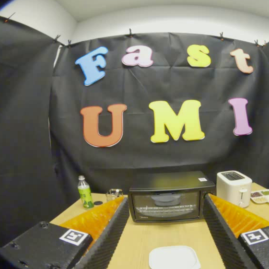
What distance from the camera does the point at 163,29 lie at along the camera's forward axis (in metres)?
1.065

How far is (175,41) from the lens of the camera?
3.298ft

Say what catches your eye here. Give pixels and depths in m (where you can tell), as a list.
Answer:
- plate (174,259)
- toaster oven (171,196): 0.517 m

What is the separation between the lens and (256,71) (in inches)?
34.35

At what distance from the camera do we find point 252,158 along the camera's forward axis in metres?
0.858

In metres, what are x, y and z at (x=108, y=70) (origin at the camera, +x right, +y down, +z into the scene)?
(-0.217, -0.535, 1.034)

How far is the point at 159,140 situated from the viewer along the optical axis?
0.959 metres

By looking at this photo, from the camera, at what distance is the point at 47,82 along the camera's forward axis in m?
0.952

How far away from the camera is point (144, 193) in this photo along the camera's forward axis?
1.739 feet

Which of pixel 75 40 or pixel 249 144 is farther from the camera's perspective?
pixel 75 40

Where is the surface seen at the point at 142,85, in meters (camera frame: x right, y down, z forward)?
(0.044, -0.384, 1.011)

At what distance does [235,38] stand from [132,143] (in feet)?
4.880

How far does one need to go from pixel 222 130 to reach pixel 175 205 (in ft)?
2.219

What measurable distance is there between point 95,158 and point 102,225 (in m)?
0.918

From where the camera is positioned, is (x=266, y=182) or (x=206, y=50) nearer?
(x=266, y=182)

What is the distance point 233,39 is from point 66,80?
5.022ft

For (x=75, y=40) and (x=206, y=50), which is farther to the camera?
(x=75, y=40)

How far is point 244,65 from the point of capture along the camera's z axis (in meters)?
0.908
